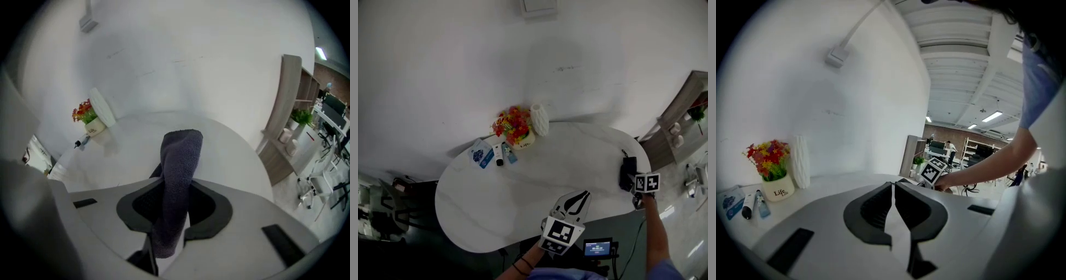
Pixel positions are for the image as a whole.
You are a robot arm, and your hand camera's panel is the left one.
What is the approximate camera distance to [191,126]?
0.217 metres

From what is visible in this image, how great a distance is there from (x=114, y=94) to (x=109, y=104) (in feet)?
0.227

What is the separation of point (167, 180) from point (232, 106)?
0.495m

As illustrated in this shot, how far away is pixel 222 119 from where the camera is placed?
444 millimetres

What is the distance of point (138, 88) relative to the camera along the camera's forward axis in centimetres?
33.0

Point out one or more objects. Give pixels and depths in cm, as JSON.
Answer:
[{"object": "dark grey cloth", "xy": [177, 175], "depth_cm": 8.3}]

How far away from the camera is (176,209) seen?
0.078 m

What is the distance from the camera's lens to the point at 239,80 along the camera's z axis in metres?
0.301

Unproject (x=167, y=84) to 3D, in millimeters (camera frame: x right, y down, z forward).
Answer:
(-35, -235, 327)

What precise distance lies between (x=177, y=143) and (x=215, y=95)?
1.256 ft

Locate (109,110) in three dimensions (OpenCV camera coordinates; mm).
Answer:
(-339, -138, 342)

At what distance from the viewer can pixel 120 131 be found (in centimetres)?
29.1

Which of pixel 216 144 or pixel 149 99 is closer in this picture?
pixel 216 144

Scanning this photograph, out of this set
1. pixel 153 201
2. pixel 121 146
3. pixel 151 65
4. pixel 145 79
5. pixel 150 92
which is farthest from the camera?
pixel 150 92

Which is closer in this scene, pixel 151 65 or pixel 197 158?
pixel 197 158

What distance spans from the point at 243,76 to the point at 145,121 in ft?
1.679

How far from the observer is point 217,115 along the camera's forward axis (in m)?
0.429

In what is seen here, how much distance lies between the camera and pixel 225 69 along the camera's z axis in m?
0.275
